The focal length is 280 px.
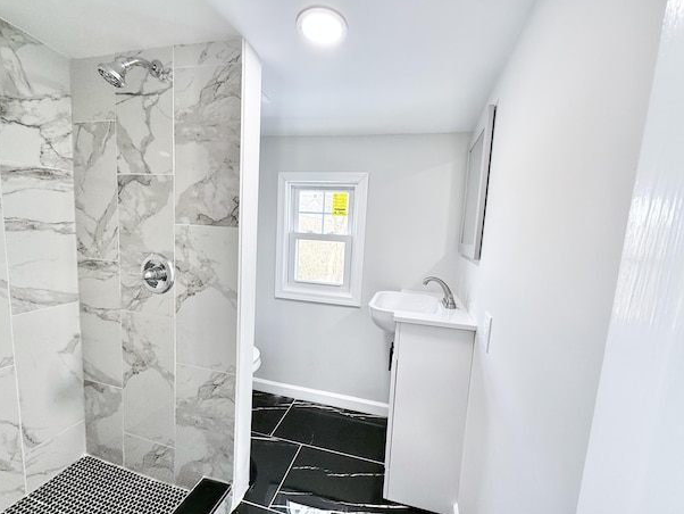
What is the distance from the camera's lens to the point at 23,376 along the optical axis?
1330mm

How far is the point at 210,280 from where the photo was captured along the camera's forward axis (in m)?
1.37

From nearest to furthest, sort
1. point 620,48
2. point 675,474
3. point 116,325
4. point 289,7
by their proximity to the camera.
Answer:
point 675,474 → point 620,48 → point 289,7 → point 116,325

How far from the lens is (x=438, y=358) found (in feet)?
4.70

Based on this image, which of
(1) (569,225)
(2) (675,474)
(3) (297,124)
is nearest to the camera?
(2) (675,474)

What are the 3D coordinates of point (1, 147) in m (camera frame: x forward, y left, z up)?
(1.23, 1.48, 0.48)

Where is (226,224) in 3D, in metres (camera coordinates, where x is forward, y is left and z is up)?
(1.33, 0.54, 0.15)

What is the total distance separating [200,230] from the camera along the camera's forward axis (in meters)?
1.36

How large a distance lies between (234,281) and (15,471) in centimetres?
137

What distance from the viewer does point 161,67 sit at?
1305mm

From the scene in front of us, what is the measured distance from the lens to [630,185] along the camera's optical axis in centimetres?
44

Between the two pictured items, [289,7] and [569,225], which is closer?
[569,225]

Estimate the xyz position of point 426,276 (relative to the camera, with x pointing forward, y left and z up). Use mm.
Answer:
(2234, -664, -158)

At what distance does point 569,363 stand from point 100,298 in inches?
78.5

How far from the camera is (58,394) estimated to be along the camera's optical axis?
1476 mm

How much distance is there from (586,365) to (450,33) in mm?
1219

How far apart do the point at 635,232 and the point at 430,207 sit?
6.42ft

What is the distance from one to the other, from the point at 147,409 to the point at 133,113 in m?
1.52

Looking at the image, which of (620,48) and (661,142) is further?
(620,48)

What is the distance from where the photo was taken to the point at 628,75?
475 mm

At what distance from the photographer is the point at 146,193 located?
1.40m

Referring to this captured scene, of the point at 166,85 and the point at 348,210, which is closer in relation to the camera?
the point at 166,85

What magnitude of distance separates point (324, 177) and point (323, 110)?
567mm
